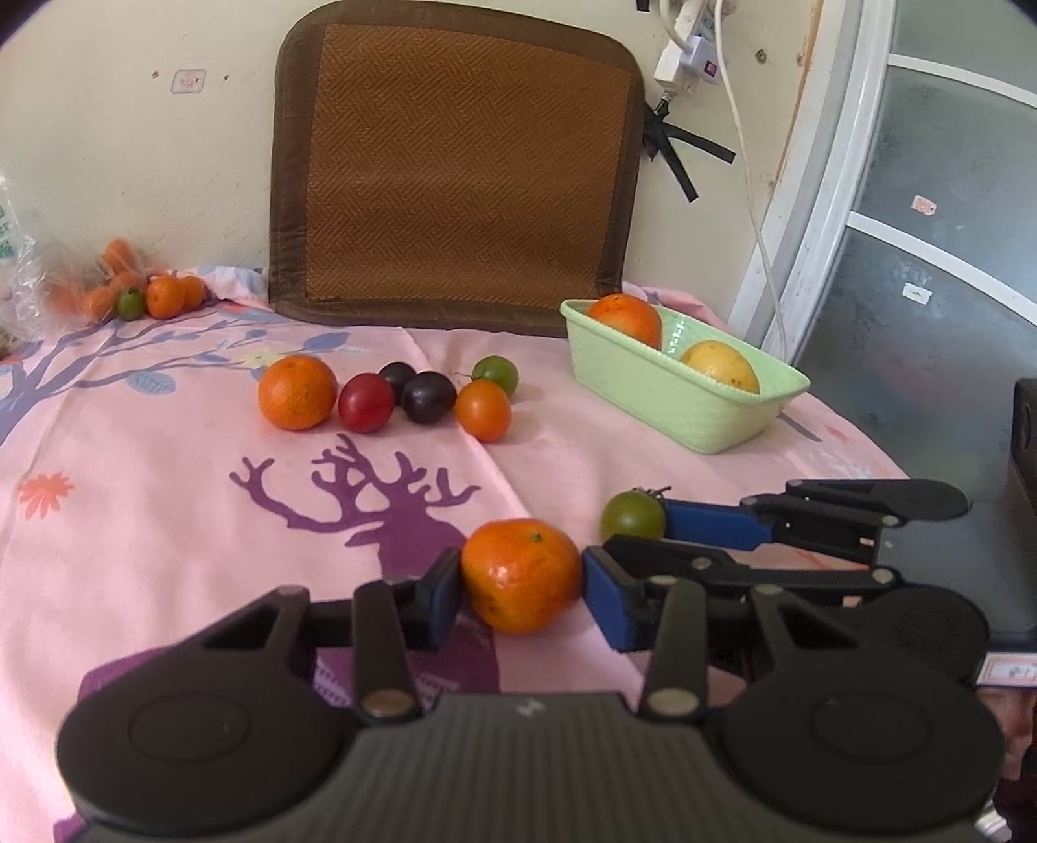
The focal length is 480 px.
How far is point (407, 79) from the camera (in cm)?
34.4
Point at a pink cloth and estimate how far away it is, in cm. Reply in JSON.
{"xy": [162, 467], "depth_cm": 16.9}
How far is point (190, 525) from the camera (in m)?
0.15
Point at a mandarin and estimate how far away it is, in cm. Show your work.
Location: (520, 573)
Endpoints: (463, 576), (581, 576)
Apparent size = 581 - 463 = 118 px
Real size ≈ 3.5 cm
Depth = focal length * real size / apparent size = 480 * 3.5 / 118 = 14.2 cm
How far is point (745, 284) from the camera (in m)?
0.67
